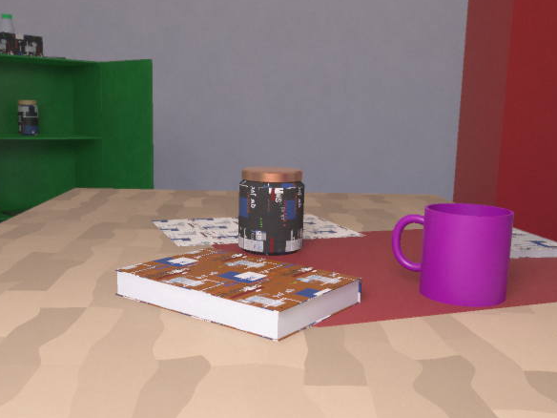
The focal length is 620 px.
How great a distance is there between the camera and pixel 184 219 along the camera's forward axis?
1061 millimetres

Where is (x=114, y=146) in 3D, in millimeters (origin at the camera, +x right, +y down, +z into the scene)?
(-523, -199, 1988)

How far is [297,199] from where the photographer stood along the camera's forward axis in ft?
2.661

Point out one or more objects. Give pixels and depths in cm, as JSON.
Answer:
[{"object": "mug", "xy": [461, 253], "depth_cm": 60.7}, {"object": "book", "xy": [240, 291], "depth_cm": 55.5}, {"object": "jar", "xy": [271, 211], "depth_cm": 79.7}]

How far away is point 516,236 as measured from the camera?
92.8 cm

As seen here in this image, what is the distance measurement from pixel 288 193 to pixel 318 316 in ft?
0.889

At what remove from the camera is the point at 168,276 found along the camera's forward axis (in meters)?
0.601

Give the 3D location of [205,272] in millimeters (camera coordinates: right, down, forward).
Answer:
(-73, 64, 618)

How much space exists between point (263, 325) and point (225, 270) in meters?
0.125

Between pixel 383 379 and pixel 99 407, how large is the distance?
19.6 centimetres

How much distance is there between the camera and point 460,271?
610 millimetres

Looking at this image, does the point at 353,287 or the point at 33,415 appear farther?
the point at 353,287

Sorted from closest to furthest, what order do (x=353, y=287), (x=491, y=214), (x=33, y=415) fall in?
1. (x=33, y=415)
2. (x=353, y=287)
3. (x=491, y=214)

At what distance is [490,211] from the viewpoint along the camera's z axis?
0.669m

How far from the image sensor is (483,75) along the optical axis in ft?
6.301

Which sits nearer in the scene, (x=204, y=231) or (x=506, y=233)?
(x=506, y=233)

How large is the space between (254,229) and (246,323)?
289 mm

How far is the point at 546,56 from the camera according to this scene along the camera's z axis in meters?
1.747
